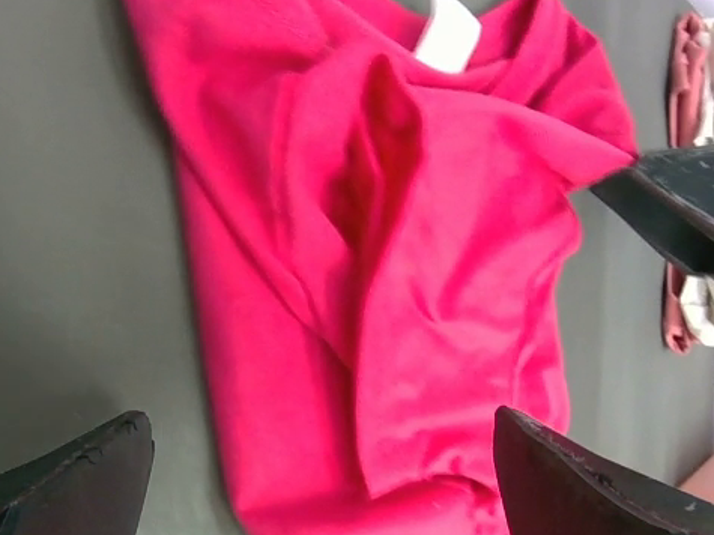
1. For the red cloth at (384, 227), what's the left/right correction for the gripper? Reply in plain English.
Measured sideways from the fingers, the position of the red cloth at (384, 227) is 2.0 cm to the right.
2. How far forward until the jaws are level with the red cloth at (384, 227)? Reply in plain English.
Along the gripper's pointing direction, the red cloth at (384, 227) lies ahead of the fingertips by 7.1 cm.
